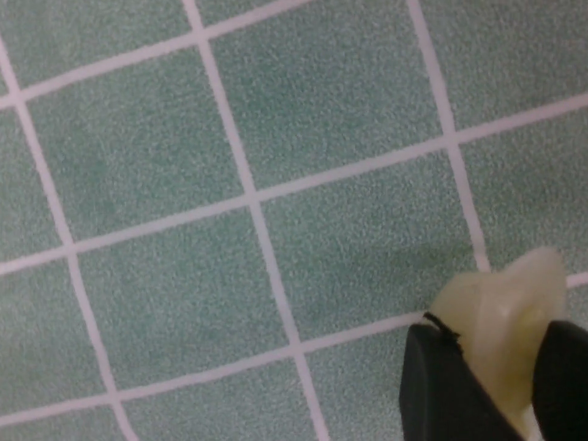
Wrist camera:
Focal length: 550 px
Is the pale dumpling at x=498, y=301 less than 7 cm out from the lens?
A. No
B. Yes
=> A. No
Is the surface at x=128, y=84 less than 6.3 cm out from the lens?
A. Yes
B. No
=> B. No
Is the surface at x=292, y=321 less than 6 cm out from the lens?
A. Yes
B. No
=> B. No
